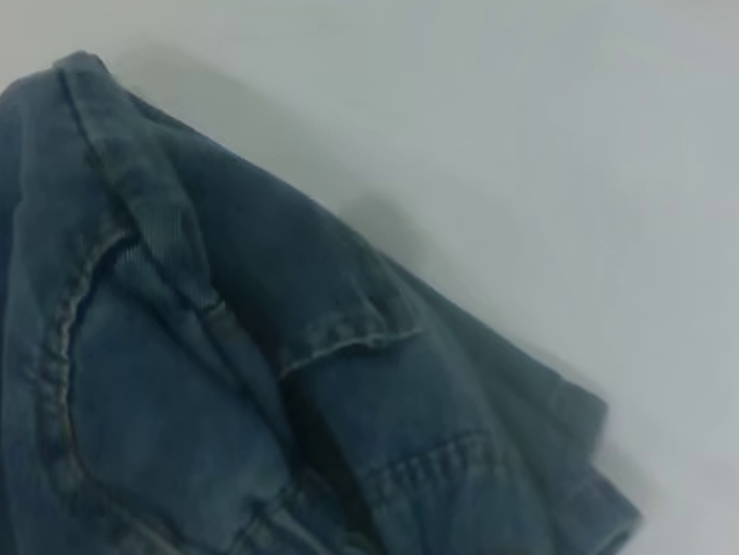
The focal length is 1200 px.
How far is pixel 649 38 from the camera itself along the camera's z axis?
1.457ft

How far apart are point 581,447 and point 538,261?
71 millimetres

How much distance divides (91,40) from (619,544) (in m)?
0.29

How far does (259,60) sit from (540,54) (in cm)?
10.9

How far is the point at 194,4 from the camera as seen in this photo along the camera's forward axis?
490 mm

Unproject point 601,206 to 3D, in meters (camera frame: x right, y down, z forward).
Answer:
(0.082, -0.025, 0.424)

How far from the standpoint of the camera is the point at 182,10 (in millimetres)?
490

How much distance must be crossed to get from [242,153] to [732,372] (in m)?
0.20

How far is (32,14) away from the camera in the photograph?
19.87 inches

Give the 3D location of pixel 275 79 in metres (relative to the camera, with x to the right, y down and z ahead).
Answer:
(-0.037, -0.077, 0.470)

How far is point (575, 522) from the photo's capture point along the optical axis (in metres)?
0.36

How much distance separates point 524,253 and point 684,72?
8.9 centimetres

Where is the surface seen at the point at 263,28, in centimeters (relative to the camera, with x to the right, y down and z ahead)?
(-4.2, -9.9, 47.9)

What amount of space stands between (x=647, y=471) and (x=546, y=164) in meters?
0.12

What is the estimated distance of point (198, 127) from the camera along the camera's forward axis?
1.542 feet

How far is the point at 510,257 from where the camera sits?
42.4 centimetres

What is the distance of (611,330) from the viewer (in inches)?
16.03

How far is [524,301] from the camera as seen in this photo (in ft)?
1.37
